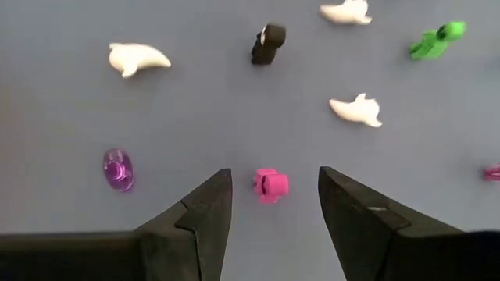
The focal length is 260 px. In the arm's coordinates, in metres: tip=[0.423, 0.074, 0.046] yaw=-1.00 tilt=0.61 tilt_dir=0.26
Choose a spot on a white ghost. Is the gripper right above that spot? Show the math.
White ghost: pixel (133, 57)
Spot straight below the gripper: (262, 185)
Error right in the picture: about -0.069 m
Error up in the picture: about 0.070 m
Picture right, in the arm's axes = (cos(yaw), sin(yaw)) = (cos(-1.00), sin(-1.00)) = (0.540, -0.841)
Picture up, in the arm's axes = (-sin(yaw), cos(yaw)) = (0.841, 0.540)
Move = error right * picture right + error up * picture up = -0.069 * (0.540, -0.841) + 0.070 * (0.841, 0.540) = (0.022, 0.096) m
Target = tip + move = (0.423, 0.074) + (0.022, 0.096) = (0.445, 0.170) m
Distance to move = sqrt(0.022^2 + 0.096^2) = 0.098 m
Lined up (within 0.02 m)? 0.098 >= 0.02, so no
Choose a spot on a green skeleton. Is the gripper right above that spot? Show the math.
Green skeleton: pixel (427, 49)
Spot straight below the gripper: (262, 185)
Error right in the picture: about 0.126 m
Error up in the picture: about 0.097 m
Picture right, in the arm's axes = (cos(yaw), sin(yaw)) = (cos(-1.00), sin(-1.00)) = (0.540, -0.841)
Picture up, in the arm's axes = (-sin(yaw), cos(yaw)) = (0.841, 0.540)
Move = error right * picture right + error up * picture up = 0.126 * (0.540, -0.841) + 0.097 * (0.841, 0.540) = (0.150, -0.054) m
Target = tip + move = (0.423, 0.074) + (0.150, -0.054) = (0.573, 0.020) m
Distance to move = sqrt(0.150^2 + (-0.054)^2) = 0.159 m
Lined up (within 0.02 m)? 0.159 >= 0.02, so no
